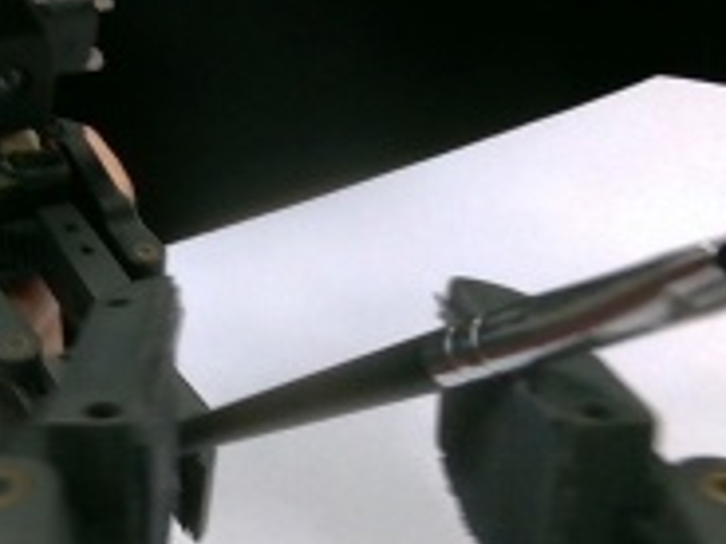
- Find the distance between point 317,467 and the camera.
- 0.31 m
- If you measured from the camera, how much farther would point 357,128 be than point 510,459?
- 1.03 m
- Out of point 653,9 and point 309,340, which one is the farther away?
- point 653,9
- Has point 380,57 got more than 2 m of space between it and the camera? Write 1 for yes and 0 for no.
- 0
- Point 175,92 — depth?
- 1.02 m
